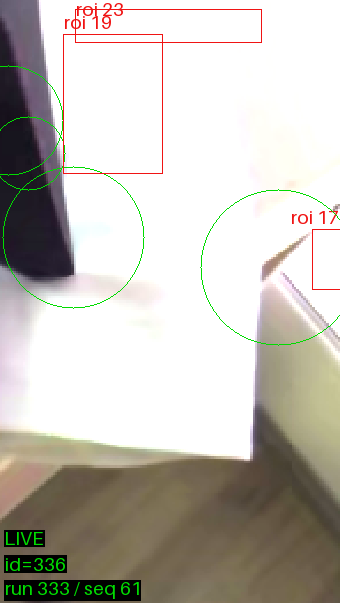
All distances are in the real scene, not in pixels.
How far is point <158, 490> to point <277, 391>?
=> Around 0.326 m
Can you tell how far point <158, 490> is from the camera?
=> Around 0.980 m
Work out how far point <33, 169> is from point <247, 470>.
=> Around 1.024 m
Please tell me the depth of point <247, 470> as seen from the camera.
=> Around 1.016 m
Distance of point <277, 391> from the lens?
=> Around 0.865 m
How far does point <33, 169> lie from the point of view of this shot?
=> Around 0.076 m
